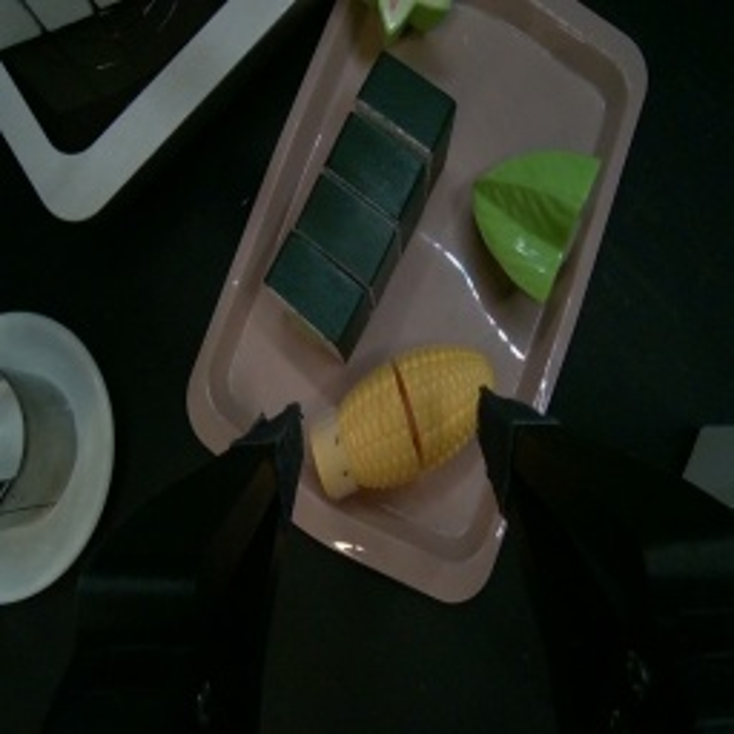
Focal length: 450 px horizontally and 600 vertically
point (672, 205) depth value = 21.3 centimeters
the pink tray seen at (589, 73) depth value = 21.8 centimeters
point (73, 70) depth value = 19.6 centimeters
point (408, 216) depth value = 18.5 centimeters
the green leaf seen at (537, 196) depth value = 18.2 centimeters
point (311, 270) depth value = 17.6 centimeters
